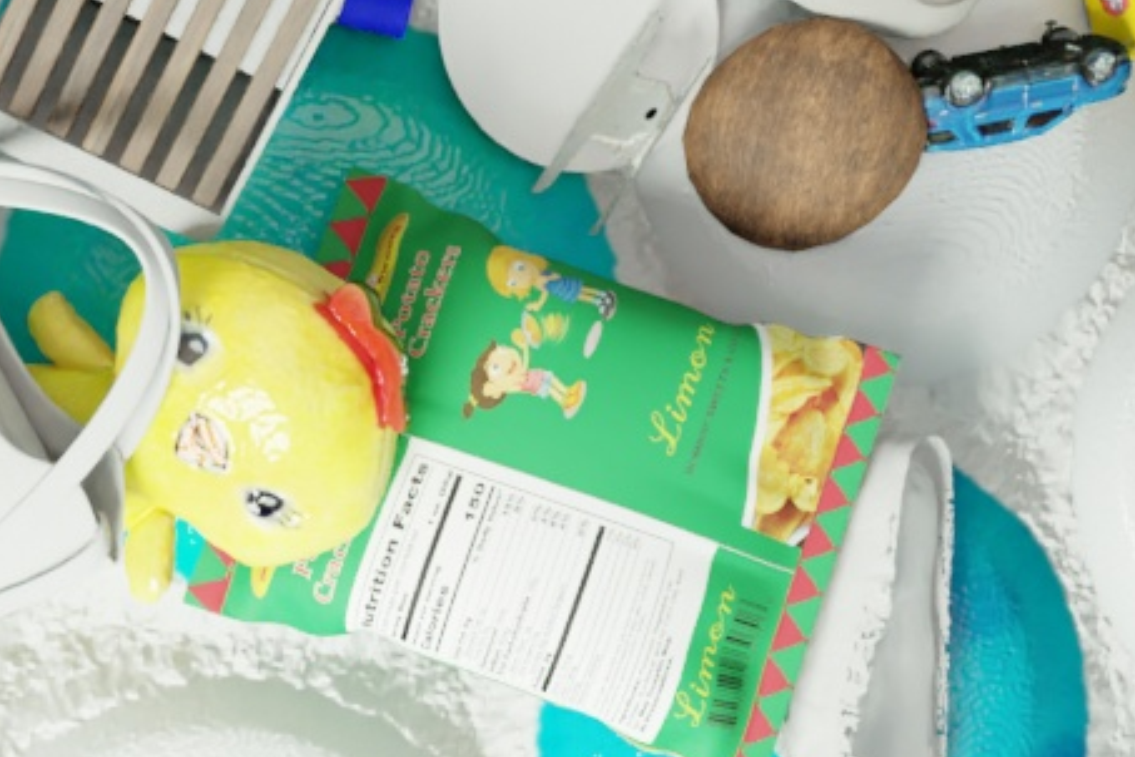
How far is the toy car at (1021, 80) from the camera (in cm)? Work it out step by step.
Opposite edges: (923, 106), (1132, 63)
True size ~ 10.2 cm
Apparent size = sqrt((1132 - 923)**2 + (106 - 63)**2) = 213 px
Focal length ~ 2300 px
Depth = focal length * true size / apparent size = 2300 * 10.2 / 213 = 110.1 cm
